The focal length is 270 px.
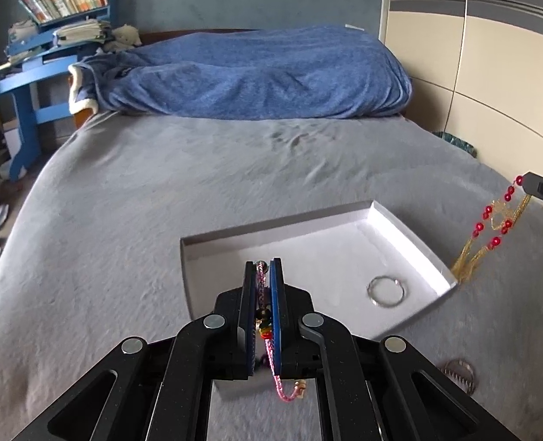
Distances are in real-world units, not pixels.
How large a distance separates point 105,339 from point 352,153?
650 millimetres

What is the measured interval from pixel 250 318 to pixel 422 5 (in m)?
2.09

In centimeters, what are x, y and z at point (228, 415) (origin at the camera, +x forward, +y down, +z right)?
(17.9, 16.7, -3.5)

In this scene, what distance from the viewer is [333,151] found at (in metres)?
0.65

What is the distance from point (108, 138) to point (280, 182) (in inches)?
19.82

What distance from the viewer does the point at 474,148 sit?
3.768ft

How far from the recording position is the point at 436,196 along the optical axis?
50.5 centimetres

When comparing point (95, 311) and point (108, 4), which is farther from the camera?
point (108, 4)

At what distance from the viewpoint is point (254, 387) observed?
181 millimetres

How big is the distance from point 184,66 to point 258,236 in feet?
2.80

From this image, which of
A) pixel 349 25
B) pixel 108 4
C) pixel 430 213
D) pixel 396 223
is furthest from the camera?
pixel 349 25

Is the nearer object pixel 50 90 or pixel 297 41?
pixel 297 41

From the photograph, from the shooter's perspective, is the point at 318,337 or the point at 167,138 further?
the point at 167,138

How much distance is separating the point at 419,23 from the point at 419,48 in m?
0.19

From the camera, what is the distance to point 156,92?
802 mm

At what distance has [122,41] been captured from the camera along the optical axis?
3.558 ft

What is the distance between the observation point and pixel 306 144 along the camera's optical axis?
675mm

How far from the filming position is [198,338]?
0.07m

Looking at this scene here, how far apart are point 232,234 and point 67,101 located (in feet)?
5.85

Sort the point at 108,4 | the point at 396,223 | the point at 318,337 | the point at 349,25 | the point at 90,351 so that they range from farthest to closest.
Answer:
1. the point at 349,25
2. the point at 108,4
3. the point at 396,223
4. the point at 90,351
5. the point at 318,337

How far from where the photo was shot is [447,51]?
111.4cm

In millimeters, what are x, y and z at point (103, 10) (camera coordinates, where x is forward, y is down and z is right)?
(901, -1160, -942)

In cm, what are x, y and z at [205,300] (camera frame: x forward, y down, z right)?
(27.6, 8.8, -7.2)
